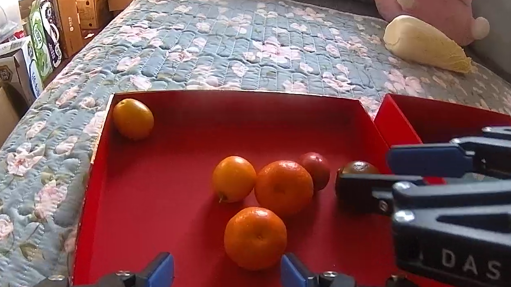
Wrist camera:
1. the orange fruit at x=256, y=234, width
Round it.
My estimate is 4 cm.
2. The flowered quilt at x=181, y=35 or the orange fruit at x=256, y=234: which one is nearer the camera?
Pretty sure it's the orange fruit.
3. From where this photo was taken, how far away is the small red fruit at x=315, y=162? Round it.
23 cm from the camera.
